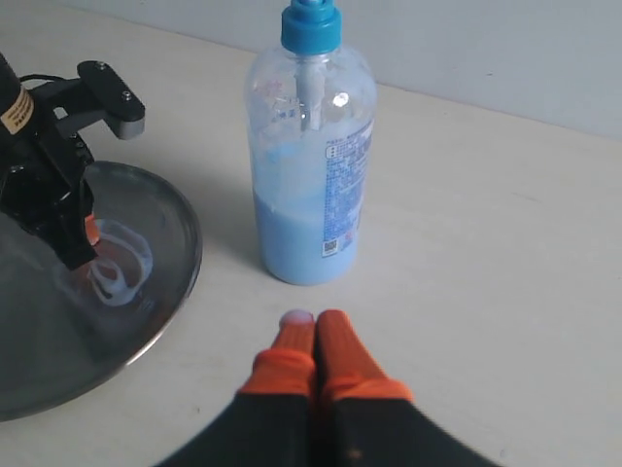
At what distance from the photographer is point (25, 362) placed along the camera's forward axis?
1.110ft

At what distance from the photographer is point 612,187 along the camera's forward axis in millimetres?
461

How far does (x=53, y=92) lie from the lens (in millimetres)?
309

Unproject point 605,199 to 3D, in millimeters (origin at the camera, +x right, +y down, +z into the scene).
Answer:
(276, -14, 450)

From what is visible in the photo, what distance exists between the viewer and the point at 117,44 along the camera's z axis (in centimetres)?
64.1

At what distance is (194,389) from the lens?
12.74 inches

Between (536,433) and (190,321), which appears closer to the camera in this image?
(536,433)

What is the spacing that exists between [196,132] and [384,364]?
1.036 ft

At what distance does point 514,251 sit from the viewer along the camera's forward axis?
406 mm

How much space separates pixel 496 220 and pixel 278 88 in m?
0.252

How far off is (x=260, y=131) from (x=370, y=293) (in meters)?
0.160

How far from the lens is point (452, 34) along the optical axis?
0.511 m

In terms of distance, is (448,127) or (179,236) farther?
(448,127)

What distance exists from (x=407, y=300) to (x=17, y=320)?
0.295m

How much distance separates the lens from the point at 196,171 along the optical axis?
0.474 m

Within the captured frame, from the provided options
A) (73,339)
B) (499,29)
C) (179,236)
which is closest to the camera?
(73,339)

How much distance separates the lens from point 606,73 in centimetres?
47.2

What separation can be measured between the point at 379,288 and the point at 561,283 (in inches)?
5.71

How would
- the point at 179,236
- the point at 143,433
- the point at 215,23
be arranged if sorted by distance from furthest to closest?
the point at 215,23, the point at 179,236, the point at 143,433

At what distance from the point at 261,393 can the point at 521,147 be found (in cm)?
48.9

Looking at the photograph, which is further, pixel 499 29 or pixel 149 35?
pixel 149 35

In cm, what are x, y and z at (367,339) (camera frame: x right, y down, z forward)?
(4.2, 9.0, 34.9)

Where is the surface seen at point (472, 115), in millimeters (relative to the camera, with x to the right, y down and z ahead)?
(183, -111, 540)
